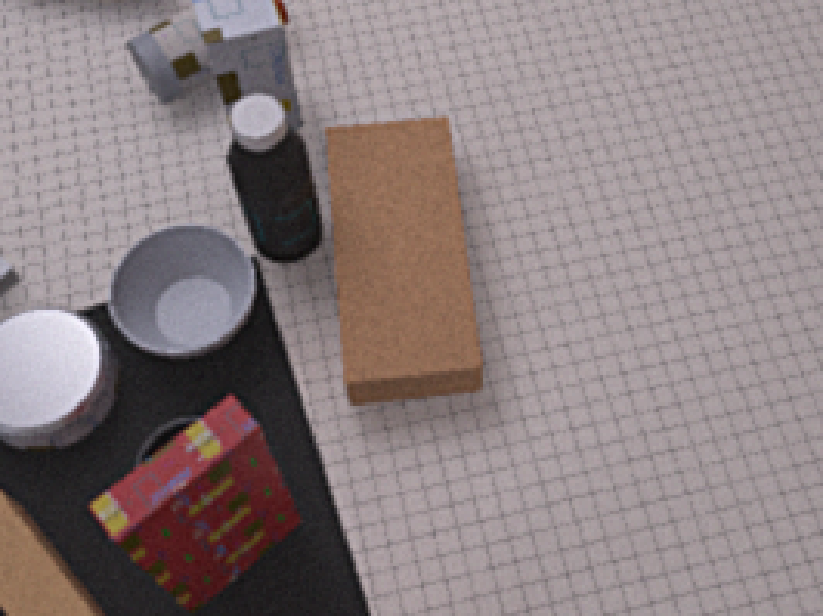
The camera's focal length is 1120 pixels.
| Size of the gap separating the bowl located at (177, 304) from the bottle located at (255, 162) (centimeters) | 1.4cm |
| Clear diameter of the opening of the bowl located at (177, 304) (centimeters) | 8.7cm |
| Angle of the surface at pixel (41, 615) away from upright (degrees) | 90° |
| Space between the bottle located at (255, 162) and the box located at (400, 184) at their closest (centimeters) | 0.8cm |
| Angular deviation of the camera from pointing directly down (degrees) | 25° |
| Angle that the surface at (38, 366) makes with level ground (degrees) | 0° |
